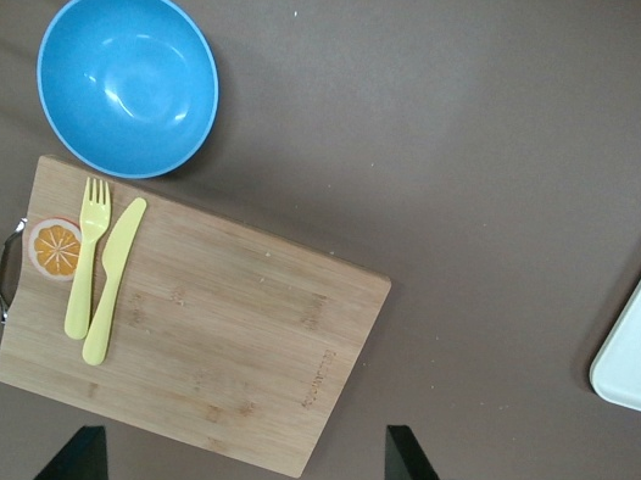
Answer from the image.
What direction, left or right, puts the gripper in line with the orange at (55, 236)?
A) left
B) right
A
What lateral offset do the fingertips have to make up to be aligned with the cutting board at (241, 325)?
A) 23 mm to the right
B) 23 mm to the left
B
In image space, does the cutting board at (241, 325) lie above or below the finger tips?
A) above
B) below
A
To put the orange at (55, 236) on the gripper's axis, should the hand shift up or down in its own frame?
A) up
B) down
A
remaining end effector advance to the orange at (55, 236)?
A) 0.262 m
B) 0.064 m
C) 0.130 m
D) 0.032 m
A
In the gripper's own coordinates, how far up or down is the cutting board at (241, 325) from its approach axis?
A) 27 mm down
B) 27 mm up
A
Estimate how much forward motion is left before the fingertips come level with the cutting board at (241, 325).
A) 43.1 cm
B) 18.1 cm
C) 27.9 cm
C
